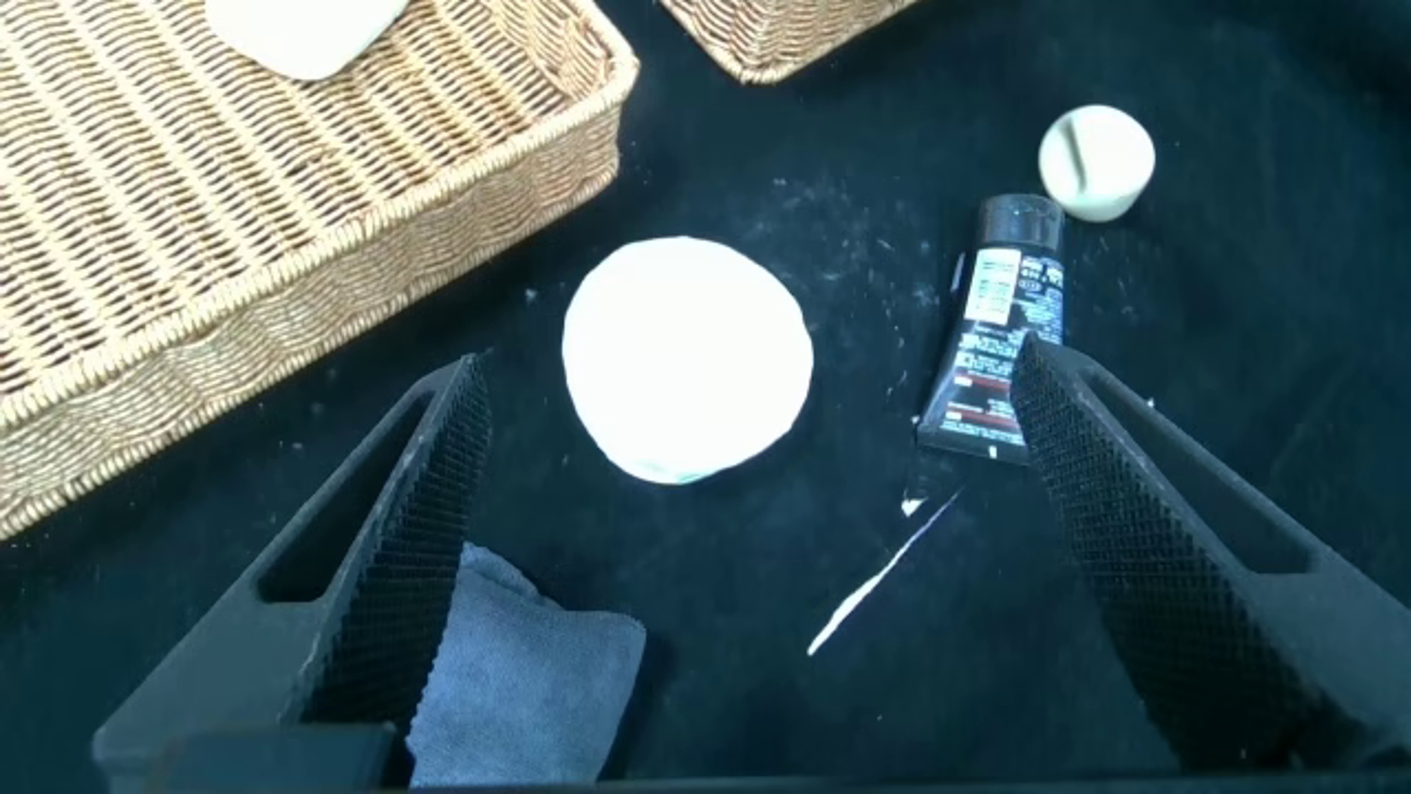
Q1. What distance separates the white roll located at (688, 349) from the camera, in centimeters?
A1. The white roll located at (688, 349) appears at a camera distance of 29.3 centimeters.

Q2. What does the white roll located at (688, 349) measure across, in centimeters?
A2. The white roll located at (688, 349) has a width of 10.5 centimeters.

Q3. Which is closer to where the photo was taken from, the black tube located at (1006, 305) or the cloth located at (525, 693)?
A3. The nearer to the camera, of the black tube located at (1006, 305) and the cloth located at (525, 693), is the cloth.

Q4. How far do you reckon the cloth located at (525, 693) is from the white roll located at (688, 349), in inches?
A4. The distance of the cloth located at (525, 693) from the white roll located at (688, 349) is about 5.6 inches.

